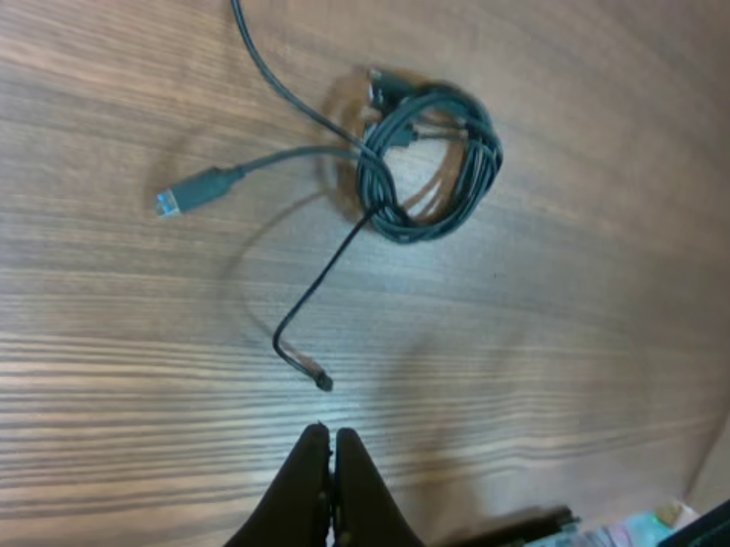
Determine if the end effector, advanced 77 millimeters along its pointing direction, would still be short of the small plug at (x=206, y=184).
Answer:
yes
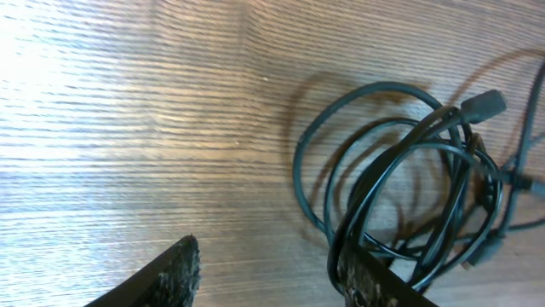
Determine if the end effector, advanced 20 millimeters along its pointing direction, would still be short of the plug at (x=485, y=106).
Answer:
yes
